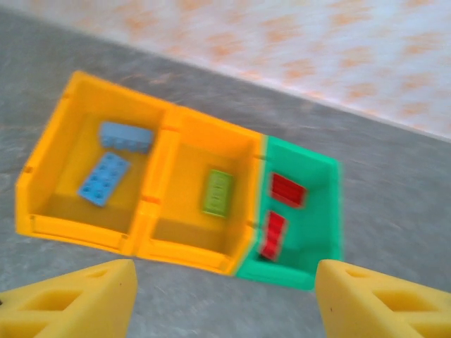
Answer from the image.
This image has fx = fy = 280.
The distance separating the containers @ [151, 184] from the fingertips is 21.7 centimetres.
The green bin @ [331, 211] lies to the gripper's right.
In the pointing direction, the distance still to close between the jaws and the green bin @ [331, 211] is 24.3 centimetres.
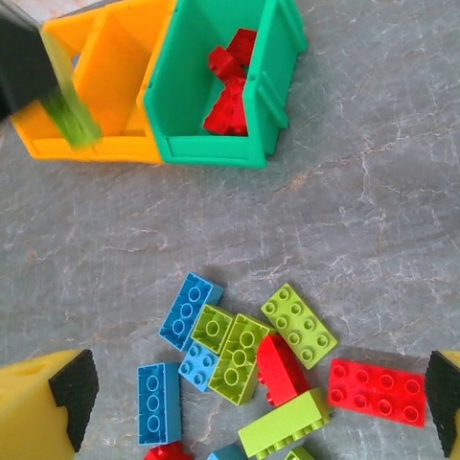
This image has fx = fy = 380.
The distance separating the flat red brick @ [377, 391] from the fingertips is 19.3 centimetres.
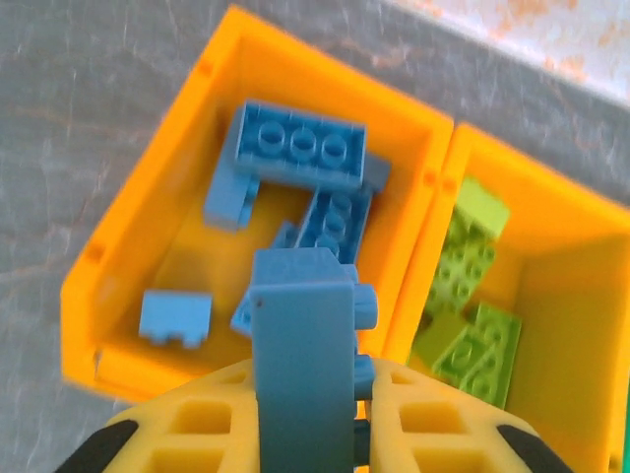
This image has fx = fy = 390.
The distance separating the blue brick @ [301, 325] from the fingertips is 3.3 centimetres.
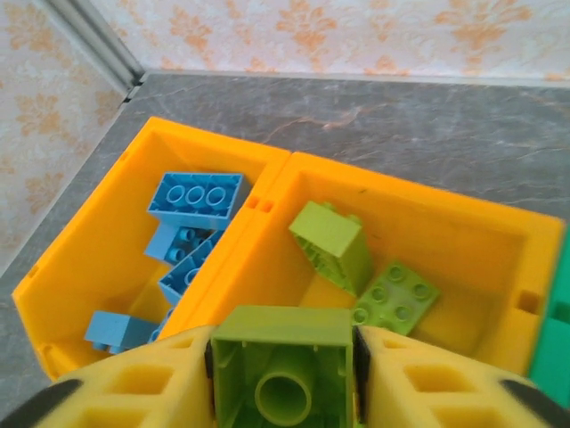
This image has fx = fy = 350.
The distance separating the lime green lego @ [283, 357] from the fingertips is 1.4 centimetres.
